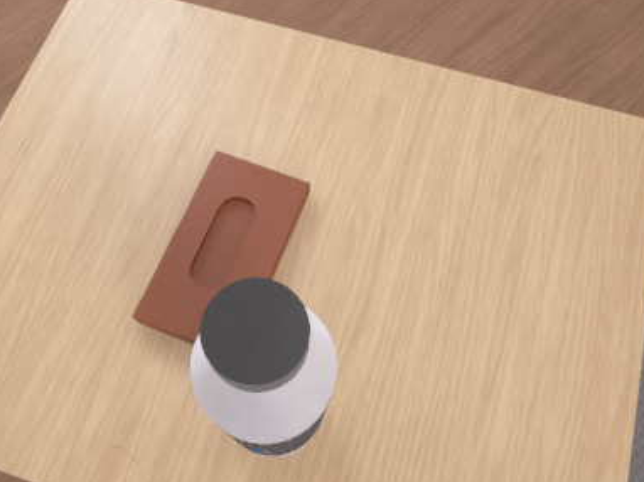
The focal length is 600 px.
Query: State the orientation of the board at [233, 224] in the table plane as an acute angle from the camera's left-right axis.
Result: 69°.
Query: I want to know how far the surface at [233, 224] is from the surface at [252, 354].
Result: 188 millimetres.
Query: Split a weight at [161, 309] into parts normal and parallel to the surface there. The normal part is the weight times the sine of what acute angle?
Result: 90°.
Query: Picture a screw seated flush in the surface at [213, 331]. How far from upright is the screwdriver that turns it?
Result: 0°.
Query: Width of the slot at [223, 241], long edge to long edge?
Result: 22 millimetres.
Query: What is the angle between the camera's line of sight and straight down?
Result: 23°.
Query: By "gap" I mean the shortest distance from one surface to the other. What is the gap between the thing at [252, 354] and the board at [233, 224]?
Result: 5 millimetres.
